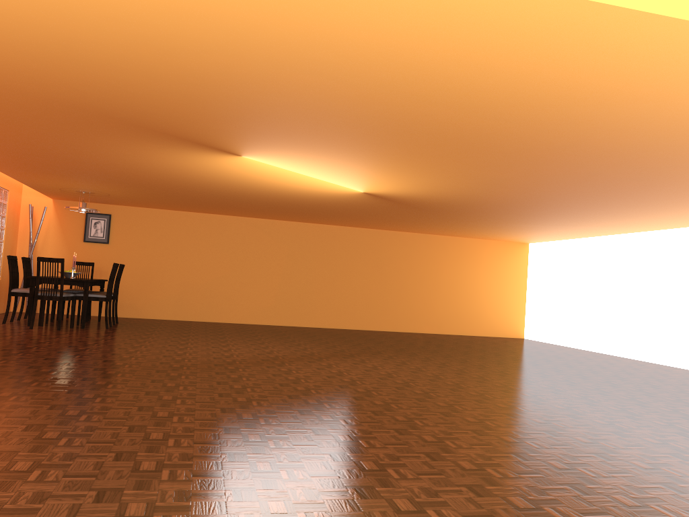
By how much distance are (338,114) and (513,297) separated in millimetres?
7948

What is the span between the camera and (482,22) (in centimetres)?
222

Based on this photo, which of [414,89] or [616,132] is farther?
[616,132]

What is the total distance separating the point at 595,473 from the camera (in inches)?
97.4

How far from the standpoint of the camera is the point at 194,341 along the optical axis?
645 centimetres

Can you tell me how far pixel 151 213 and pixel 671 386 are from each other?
7373 millimetres

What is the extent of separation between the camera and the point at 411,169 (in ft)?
16.4

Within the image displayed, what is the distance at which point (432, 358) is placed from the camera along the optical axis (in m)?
6.41

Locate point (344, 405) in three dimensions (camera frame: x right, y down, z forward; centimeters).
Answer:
(0, 87, 353)

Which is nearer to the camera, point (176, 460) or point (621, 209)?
point (176, 460)

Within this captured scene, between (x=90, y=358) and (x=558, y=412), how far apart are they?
3493 mm

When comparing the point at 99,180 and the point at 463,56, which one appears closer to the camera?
the point at 463,56

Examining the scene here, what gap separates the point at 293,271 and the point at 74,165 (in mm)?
4454

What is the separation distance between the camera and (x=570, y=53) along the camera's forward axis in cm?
244

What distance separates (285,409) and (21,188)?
7.33 meters

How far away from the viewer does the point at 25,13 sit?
2.42 metres

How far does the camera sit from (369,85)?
2996 mm

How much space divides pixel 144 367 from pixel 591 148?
3.49 metres

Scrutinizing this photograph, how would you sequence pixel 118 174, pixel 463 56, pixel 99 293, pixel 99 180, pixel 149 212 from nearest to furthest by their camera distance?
1. pixel 463 56
2. pixel 118 174
3. pixel 99 180
4. pixel 99 293
5. pixel 149 212

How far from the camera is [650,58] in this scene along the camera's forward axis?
8.00 feet

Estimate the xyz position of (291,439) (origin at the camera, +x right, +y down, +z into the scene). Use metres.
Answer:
(-0.24, 0.81, 2.67)

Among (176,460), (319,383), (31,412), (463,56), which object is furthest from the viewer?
(319,383)

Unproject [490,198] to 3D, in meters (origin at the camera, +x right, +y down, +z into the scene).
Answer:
(1.51, -0.62, 6.15)
